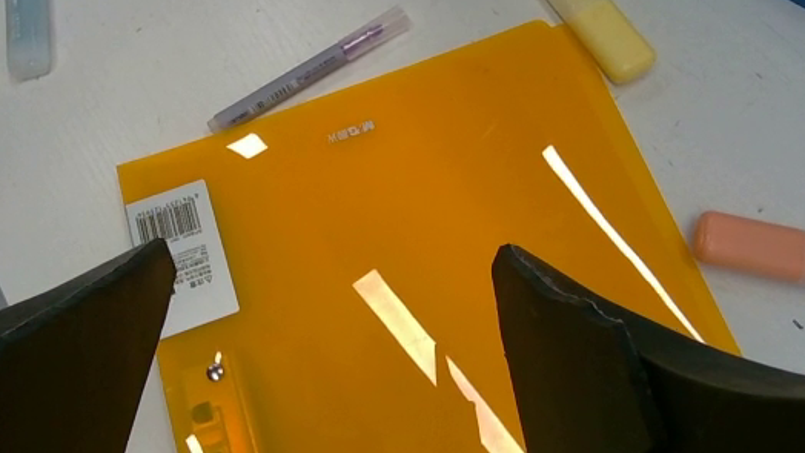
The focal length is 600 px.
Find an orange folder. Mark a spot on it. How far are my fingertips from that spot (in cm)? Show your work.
Where the fingertips would meet: at (331, 258), depth ≈ 14.9 cm
Orange folder: at (372, 214), depth ≈ 29.3 cm
Ahead = object depth - fingertip depth = 29.3 - 14.9 = 14.4 cm
Right of the fingertips ≈ 1.4 cm
Down from the fingertips ≈ -0.6 cm
Straight-line distance = √(ahead² + right² + down²) = √(14.4² + 1.4² + (-0.6)²) = 14.5 cm
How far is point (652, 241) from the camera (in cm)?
27.3
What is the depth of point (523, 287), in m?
0.13
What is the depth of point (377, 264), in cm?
28.5
